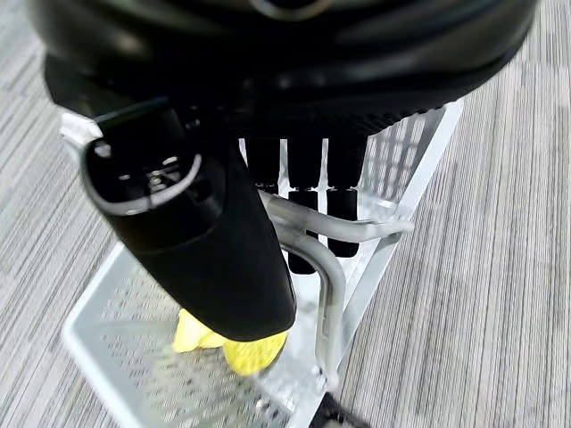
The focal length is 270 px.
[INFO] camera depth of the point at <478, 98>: 0.711 metres
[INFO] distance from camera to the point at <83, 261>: 0.706 metres
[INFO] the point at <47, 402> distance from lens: 0.591 metres
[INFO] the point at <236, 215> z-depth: 0.062 metres
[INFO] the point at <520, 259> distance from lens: 0.565 metres
